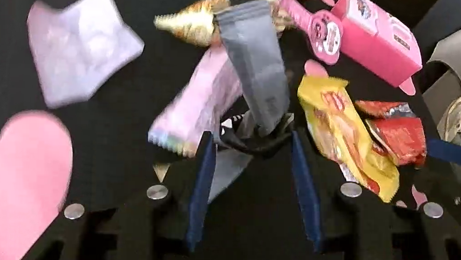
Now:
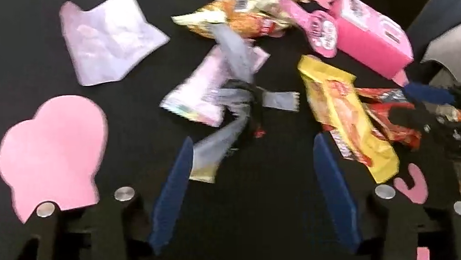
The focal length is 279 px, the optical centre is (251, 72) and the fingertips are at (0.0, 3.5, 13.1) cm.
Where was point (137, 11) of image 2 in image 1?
[113, 11]
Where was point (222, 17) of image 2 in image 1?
[210, 18]
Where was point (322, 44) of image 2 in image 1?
[324, 49]
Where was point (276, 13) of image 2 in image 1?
[273, 13]
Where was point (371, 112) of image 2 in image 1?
[374, 131]
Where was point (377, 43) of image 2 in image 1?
[385, 48]
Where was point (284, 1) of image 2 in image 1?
out of view
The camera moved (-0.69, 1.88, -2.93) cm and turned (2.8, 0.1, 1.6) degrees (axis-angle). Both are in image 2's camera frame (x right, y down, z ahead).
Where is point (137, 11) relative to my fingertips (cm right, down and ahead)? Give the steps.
Match in image 1: (113, 11)
Lens distortion: too large to triangulate
Depth ~ 21.4 cm
Right of the camera ~ -9.5 cm
Down from the camera ~ -5.1 cm
Offset = (right, down, depth) - fingertips = (-9.5, -5.1, 21.4) - (0.0, 3.5, 13.1) = (-9.5, -8.6, 8.3) cm
Between the fingers? no
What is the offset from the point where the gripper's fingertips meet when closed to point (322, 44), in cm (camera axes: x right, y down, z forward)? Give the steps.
Match in image 1: (324, 49)
Lens distortion: small
Corrected for the turn = (324, 49) rotated by (-2.8, -0.1, -1.6) degrees = (323, 61)
Parallax in y = 61 - 44 = 17 px
Pixels from centre = 61 - 72 = -11 px
Depth = (focal length * move down - pixels from centre * move ahead) / parallax = (279 * 1.88 - (-11) * (-2.93)) / 17 = (524.52 - 32.23) / 17 = 492.29 / 17 = 29.0 cm
Right of the camera = (x - centre x) * depth / focal length = (322 - 251) * 29.0 / 279 = 7.4 cm
Down from the camera = (y - centre y) * depth / focal length = (44 - 72) * 29.0 / 279 = -2.9 cm
Offset = (right, down, depth) - fingertips = (7.4, -2.9, 29.0) - (0.0, 3.5, 13.1) = (7.4, -6.4, 15.9) cm
Between the fingers? no
